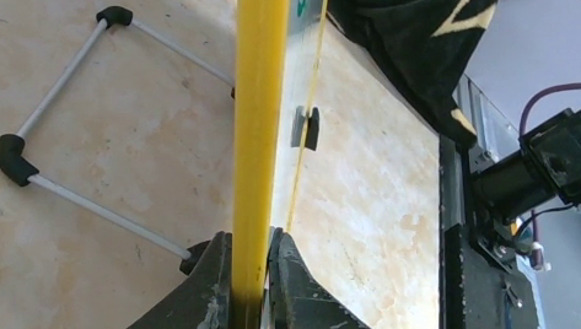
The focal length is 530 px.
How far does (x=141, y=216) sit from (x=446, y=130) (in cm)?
46.1

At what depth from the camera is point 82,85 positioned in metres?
0.29

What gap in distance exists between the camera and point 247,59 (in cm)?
7.2

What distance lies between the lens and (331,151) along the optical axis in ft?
1.46

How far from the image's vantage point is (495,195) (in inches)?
23.00

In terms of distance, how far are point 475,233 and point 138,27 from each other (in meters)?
0.38

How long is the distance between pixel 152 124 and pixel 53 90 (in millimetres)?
61

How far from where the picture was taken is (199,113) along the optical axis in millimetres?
347

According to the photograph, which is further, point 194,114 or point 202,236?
point 194,114

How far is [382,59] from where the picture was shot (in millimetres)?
624

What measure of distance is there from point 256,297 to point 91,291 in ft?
0.49

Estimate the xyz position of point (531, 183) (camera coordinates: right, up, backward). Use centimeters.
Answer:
(24.6, -2.0, -56.3)

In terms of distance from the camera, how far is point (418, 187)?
0.53 metres

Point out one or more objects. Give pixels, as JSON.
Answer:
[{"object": "wire stand", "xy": [14, 160]}]

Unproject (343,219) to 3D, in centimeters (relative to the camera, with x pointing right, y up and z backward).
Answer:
(3.8, -4.1, -40.1)

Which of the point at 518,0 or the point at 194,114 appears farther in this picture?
the point at 518,0

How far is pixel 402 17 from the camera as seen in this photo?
58.3 centimetres
